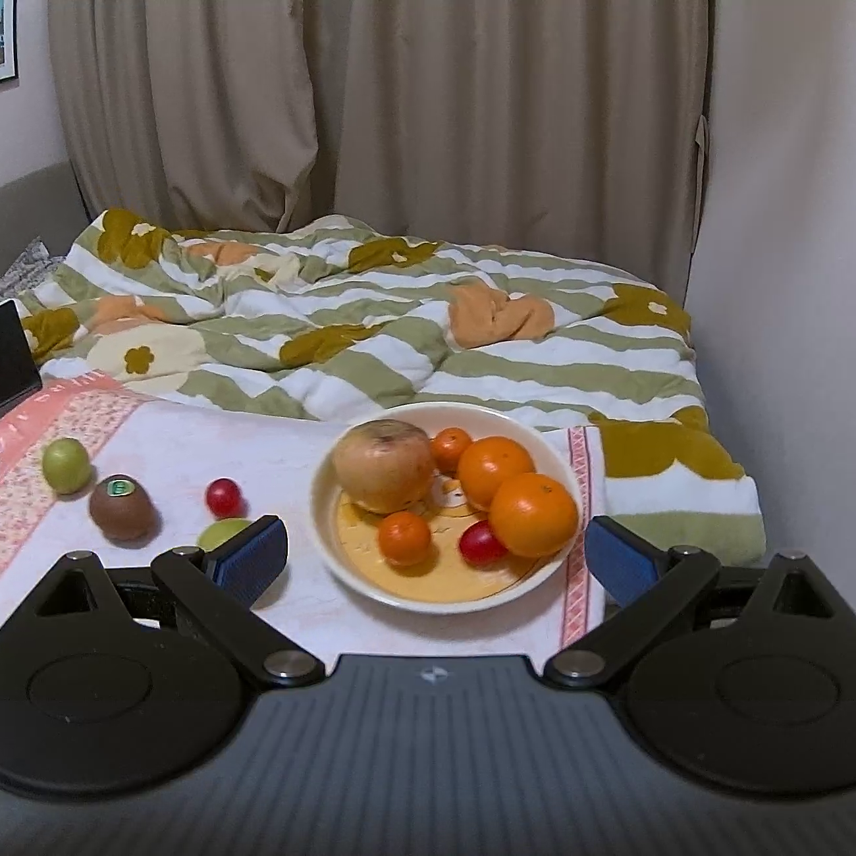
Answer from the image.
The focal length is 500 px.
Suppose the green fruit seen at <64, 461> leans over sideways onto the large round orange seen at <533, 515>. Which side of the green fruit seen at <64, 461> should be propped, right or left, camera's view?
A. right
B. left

A. right

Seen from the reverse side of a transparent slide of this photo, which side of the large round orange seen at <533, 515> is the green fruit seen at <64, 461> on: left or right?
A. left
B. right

B. right

